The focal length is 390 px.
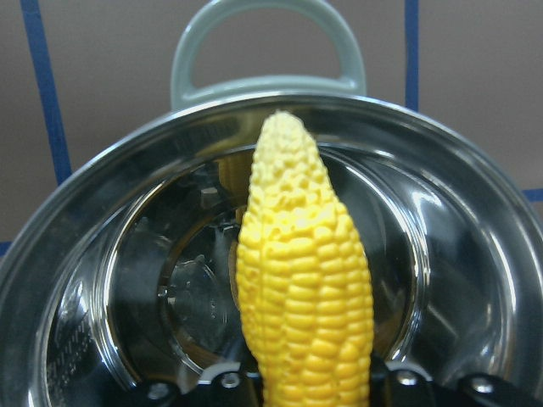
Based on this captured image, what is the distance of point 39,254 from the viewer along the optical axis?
13.4 centimetres

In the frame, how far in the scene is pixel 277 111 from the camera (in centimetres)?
13.1

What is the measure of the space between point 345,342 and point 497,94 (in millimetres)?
250

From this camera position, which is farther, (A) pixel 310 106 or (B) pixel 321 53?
(B) pixel 321 53

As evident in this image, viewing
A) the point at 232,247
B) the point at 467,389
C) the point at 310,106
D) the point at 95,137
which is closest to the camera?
the point at 467,389

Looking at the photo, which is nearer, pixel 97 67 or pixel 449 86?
pixel 97 67

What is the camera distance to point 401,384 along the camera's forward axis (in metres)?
0.109

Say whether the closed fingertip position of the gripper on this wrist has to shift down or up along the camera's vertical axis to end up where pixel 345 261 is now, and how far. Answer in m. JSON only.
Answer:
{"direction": "up", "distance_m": 0.041}

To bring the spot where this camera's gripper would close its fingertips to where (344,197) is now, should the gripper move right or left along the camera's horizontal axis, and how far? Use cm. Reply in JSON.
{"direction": "right", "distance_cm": 2.9}

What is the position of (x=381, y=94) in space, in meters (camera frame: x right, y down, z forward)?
(0.073, -0.075, 0.272)

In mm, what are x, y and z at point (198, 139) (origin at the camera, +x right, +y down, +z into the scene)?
(-26, -22, 134)

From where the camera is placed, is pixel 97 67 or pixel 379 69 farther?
pixel 379 69

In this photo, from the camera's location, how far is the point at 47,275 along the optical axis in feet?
0.461

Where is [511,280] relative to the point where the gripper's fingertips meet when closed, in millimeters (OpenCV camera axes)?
(96, -23, 18)

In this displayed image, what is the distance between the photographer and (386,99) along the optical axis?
27.3 centimetres

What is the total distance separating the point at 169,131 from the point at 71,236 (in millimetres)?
52

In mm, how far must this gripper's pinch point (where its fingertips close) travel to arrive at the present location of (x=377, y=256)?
99

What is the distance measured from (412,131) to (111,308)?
0.182 metres

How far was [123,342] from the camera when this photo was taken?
227 mm

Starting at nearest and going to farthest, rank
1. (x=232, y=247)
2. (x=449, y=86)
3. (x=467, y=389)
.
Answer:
(x=467, y=389), (x=232, y=247), (x=449, y=86)

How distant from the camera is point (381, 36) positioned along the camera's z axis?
0.263m

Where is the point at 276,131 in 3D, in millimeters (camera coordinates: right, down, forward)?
(0, -23, 126)

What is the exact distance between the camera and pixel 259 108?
0.425ft

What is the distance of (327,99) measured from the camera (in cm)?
13.0

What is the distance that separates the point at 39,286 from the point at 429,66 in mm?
264

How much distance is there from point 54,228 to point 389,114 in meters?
0.120

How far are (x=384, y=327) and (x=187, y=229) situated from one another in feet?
0.455
